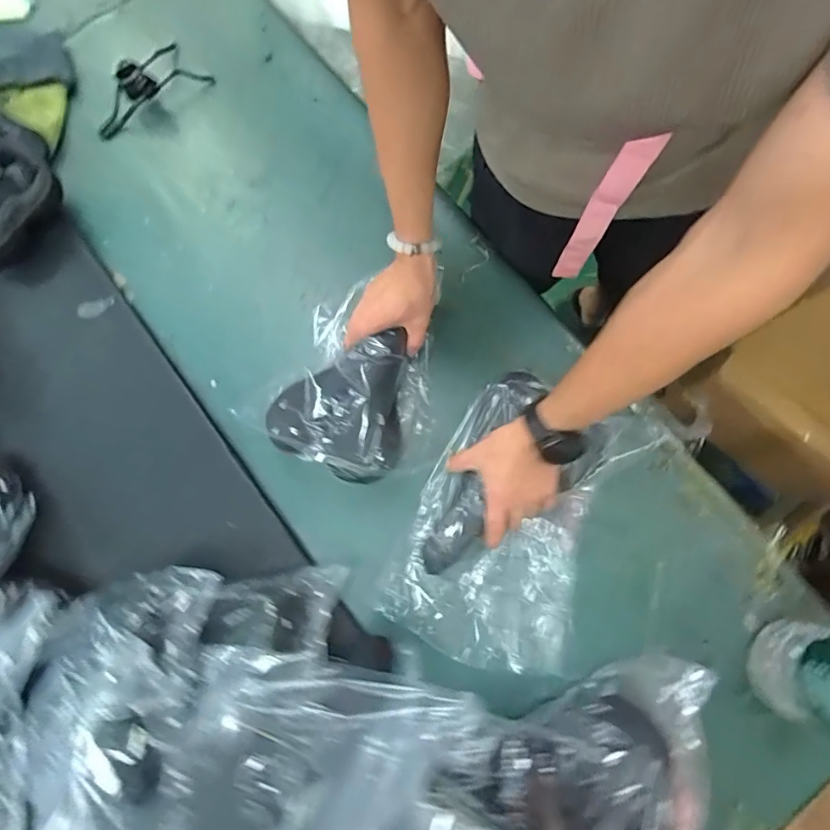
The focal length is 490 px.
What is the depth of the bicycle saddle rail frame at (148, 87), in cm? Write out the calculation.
Opposite edges: (98, 137), (213, 77)
Real size ≈ 19.6 cm
Apparent size = sqrt((213 - 98)^2 + (137 - 77)^2) = 130 px
Distance = focal length * real size / apparent size = 490 * 19.6 / 130 = 73.9 cm
